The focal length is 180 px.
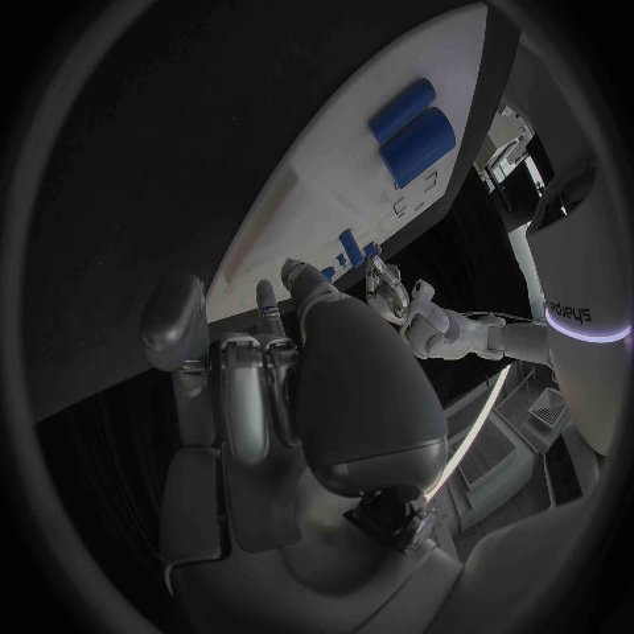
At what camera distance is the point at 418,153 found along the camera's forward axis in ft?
0.319

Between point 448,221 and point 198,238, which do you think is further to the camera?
point 448,221

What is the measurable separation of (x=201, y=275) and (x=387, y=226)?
1.001ft

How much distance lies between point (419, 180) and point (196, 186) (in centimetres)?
21.1

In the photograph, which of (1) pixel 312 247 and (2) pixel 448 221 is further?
(2) pixel 448 221

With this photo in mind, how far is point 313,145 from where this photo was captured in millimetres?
86

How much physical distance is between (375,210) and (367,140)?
0.411 ft

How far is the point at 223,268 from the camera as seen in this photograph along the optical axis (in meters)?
0.141

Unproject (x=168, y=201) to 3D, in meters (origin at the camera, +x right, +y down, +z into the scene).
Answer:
(-0.076, -0.048, 0.068)

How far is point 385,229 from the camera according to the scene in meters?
0.308

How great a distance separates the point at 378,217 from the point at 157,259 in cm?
26.9

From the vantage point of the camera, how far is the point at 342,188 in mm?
138

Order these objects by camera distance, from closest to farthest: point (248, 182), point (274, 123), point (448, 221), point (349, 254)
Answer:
point (274, 123)
point (248, 182)
point (349, 254)
point (448, 221)

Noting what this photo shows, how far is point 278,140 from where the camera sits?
0.253ft

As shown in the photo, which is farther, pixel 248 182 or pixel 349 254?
pixel 349 254

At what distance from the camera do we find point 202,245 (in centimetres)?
11.0

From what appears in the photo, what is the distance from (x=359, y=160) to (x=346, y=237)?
83 mm

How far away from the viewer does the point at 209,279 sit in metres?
0.148

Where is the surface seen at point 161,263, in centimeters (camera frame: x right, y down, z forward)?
(-10.5, -3.0, 9.7)

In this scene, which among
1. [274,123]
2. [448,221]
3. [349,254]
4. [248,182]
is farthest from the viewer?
[448,221]

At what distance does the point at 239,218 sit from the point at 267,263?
0.163 feet

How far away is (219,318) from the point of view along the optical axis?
238mm

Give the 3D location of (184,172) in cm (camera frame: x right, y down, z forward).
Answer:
(-6.2, -5.6, 6.2)
